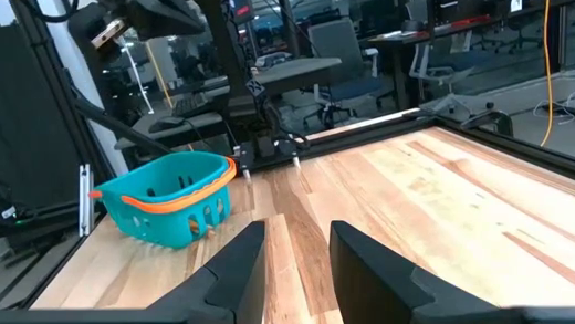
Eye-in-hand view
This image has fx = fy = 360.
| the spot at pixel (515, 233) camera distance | 38.9 cm |
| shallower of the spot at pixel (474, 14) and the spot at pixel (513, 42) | the spot at pixel (474, 14) |
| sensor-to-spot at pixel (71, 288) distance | 47.5 cm |
